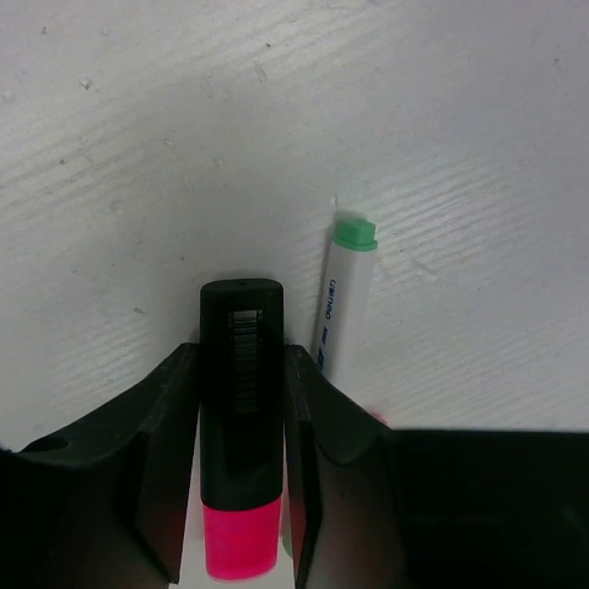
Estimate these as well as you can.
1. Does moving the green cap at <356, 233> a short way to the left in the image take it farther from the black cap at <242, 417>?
no
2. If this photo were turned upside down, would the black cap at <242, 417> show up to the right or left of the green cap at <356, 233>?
right
